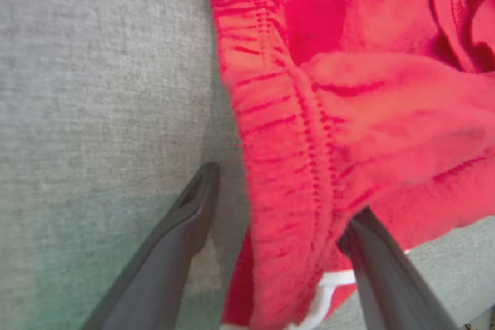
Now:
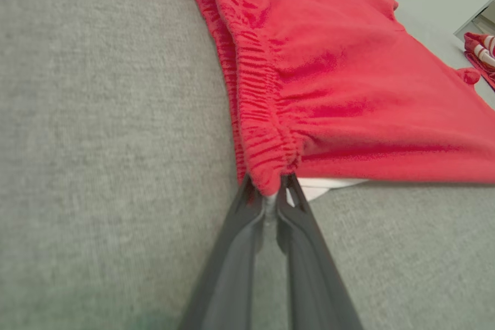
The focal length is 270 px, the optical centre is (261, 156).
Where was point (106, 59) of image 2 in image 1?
out of view
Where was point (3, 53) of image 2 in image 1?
out of view
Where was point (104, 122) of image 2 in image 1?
out of view
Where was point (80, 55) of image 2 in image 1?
out of view
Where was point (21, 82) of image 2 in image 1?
out of view
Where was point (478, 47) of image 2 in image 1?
out of view
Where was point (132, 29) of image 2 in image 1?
out of view
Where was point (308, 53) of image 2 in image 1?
out of view
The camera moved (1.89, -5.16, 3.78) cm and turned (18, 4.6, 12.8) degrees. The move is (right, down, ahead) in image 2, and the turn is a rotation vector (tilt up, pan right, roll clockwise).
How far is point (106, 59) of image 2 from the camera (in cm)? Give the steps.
Match in image 1: out of view, so can't triangulate
Estimated depth ≈ 10.4 cm
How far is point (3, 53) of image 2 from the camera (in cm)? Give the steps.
Match in image 1: out of view, so can't triangulate
Estimated depth ≈ 8.7 cm
